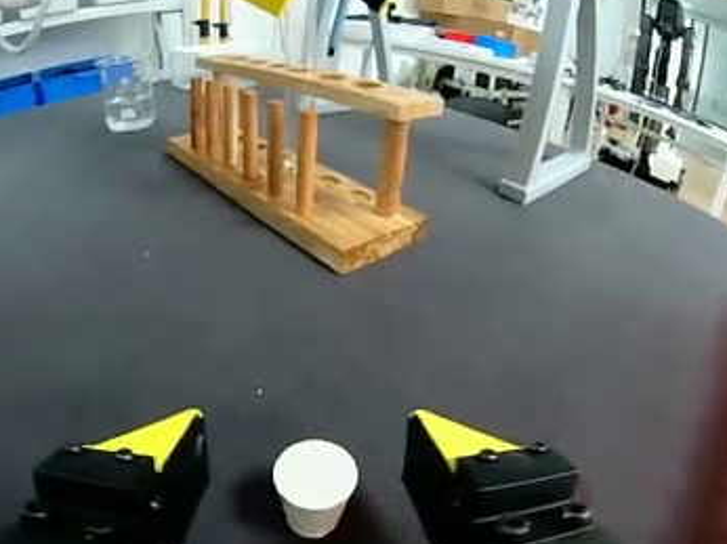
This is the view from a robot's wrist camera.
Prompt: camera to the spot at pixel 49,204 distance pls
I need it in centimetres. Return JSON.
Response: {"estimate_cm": 26.6}

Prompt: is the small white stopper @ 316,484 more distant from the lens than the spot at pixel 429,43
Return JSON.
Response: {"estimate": false}

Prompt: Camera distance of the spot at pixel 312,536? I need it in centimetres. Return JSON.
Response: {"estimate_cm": 11.0}

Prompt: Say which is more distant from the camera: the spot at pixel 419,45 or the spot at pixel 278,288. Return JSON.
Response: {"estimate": "spot at pixel 419,45"}

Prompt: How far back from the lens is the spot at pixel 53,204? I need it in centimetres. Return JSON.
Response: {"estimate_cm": 26.7}

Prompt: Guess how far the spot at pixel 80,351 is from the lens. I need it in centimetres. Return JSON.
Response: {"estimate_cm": 15.7}

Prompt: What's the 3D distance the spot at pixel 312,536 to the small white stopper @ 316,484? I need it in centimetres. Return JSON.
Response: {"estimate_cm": 2.6}

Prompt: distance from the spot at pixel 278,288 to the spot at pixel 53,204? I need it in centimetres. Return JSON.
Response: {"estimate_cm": 20.3}

